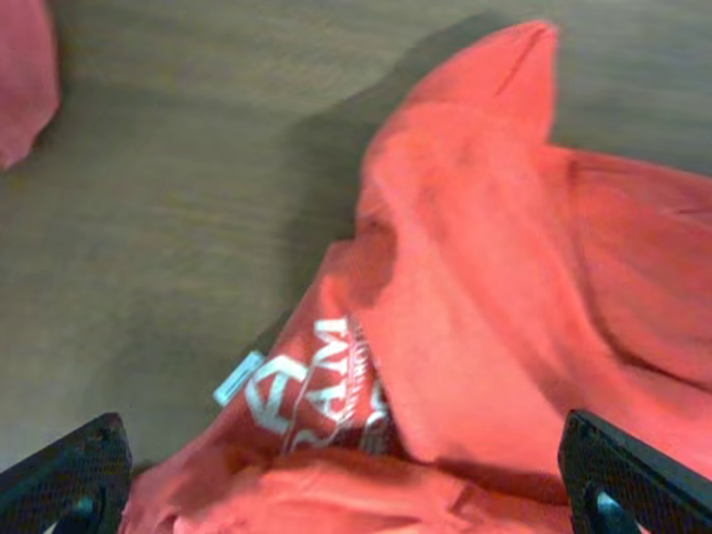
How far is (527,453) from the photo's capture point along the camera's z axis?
26.4cm

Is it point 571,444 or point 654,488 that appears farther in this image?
point 571,444

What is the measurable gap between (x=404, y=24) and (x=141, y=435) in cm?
31.1

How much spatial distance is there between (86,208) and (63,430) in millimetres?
129

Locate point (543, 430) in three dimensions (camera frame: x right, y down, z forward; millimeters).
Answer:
(103, 90, 265)

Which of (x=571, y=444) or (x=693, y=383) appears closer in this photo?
(x=571, y=444)

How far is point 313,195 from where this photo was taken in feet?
0.99

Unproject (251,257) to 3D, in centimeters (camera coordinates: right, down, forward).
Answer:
(-6.3, -0.6, 29.2)

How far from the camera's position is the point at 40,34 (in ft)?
0.94

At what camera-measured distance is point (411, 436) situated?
25.2cm

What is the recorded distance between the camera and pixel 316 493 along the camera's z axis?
22.7cm

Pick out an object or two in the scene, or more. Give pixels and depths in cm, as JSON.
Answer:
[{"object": "T-shirt", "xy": [511, 298], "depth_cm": 27.4}]

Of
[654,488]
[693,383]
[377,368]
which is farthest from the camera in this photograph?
[693,383]

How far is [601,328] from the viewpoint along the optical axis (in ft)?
0.99

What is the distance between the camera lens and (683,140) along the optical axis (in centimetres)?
33.7

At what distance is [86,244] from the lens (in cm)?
28.3

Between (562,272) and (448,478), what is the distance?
13.8 centimetres

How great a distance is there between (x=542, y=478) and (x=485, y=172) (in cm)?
17.2
